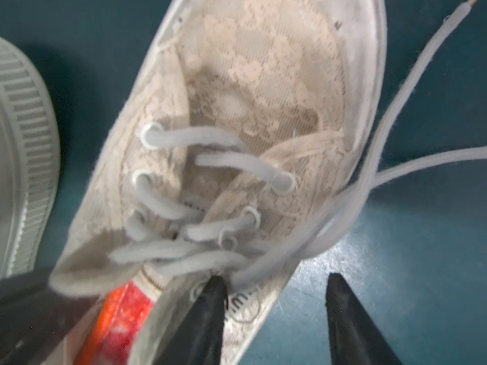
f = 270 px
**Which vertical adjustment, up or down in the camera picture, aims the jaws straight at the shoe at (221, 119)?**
up

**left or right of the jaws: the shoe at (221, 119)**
left

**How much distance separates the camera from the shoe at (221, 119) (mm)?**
about 114 millimetres

